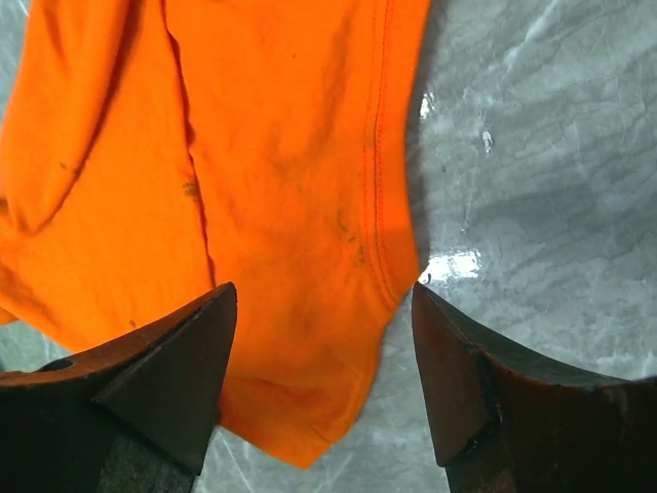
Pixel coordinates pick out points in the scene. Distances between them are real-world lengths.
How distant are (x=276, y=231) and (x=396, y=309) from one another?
79 millimetres

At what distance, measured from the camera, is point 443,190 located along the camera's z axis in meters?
0.182

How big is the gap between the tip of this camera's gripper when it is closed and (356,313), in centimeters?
7.0

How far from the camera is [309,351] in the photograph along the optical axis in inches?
9.62

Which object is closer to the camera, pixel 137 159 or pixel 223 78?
pixel 223 78

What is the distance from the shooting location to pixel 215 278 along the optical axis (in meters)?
0.267

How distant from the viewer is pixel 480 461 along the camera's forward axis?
7.7 cm

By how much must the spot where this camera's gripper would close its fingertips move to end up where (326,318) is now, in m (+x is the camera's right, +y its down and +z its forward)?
(0.000, 0.023, 0.079)

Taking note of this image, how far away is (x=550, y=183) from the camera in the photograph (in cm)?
16.0

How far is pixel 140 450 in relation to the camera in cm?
7.8

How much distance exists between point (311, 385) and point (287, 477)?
10.6cm

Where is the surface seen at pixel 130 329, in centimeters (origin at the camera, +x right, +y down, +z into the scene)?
(-16.5, 6.7, 32.0)

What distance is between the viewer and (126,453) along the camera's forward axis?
0.240ft

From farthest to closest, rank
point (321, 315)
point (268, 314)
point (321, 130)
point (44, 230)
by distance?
point (44, 230) → point (268, 314) → point (321, 315) → point (321, 130)

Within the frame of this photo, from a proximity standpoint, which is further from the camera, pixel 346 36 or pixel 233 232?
pixel 233 232

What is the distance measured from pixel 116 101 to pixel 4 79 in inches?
5.78

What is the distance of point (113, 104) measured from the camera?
256 millimetres

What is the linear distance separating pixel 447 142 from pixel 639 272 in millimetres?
91

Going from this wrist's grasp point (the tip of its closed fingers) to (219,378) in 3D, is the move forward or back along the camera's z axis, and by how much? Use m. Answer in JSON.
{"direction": "back", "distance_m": 0.021}

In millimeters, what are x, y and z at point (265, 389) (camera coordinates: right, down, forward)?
(-48, 96, 268)

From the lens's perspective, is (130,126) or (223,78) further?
(130,126)

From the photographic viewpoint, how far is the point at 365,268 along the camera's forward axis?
202 mm

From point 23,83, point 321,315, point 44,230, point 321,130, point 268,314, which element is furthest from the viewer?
point 44,230

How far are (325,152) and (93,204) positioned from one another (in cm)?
20.8

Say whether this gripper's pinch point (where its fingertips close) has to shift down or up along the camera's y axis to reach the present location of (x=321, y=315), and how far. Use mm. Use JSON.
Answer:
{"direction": "down", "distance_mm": 22}

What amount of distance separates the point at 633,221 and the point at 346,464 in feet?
0.728

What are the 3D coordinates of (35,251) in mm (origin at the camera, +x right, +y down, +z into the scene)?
(-272, 6, 360)
